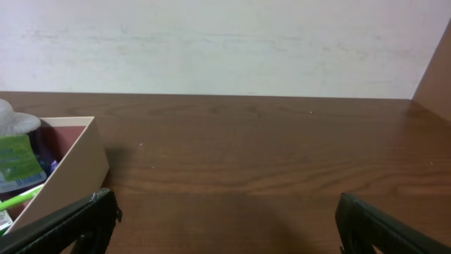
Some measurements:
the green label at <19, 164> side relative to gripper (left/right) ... Left
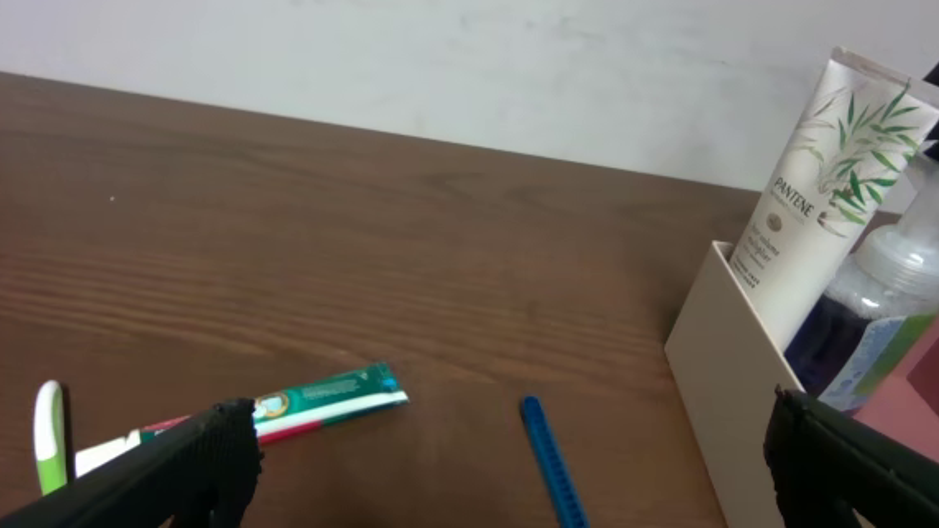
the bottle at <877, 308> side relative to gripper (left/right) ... Right
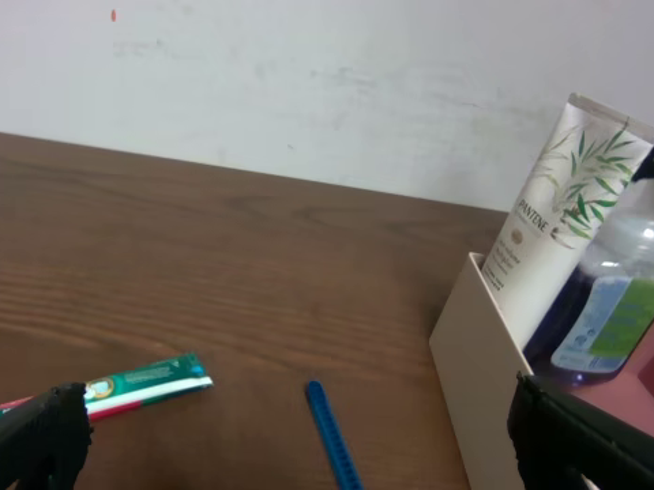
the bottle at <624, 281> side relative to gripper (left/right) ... Right
